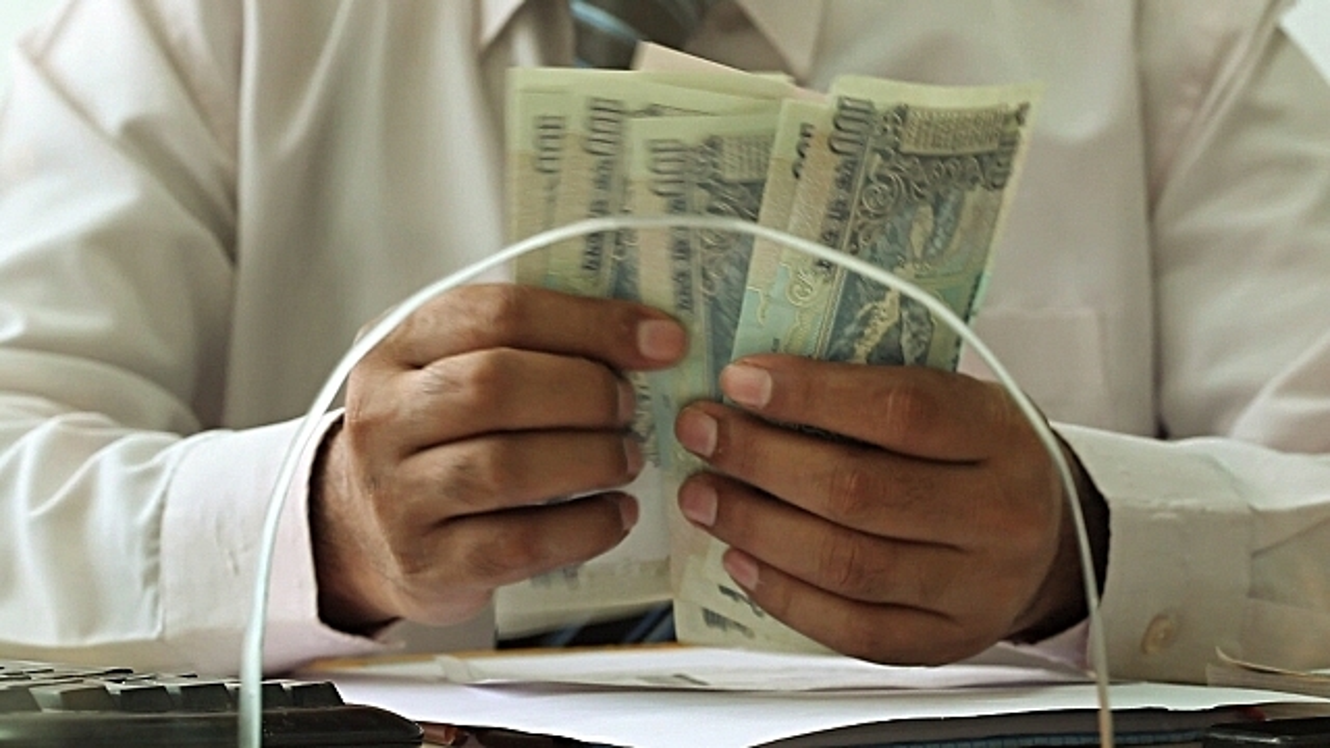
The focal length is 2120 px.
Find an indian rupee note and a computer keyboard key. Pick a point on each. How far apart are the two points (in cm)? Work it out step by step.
Indian rupee note: pixel (888, 221), depth ≈ 55.6 cm
Computer keyboard key: pixel (73, 697), depth ≈ 41.7 cm
Offset across the image ≈ 20.3 cm
Depth offset = 55.6 − 41.7 = 13.9 cm
Total distance = √(offset across the image² + depth offset²) = √(20.3² + 13.9²) = 24.6 cm
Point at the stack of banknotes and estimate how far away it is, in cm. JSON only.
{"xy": [740, 283], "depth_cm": 55.5}
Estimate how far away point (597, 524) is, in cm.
57.3
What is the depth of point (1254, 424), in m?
0.79
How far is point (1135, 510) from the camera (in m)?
0.65
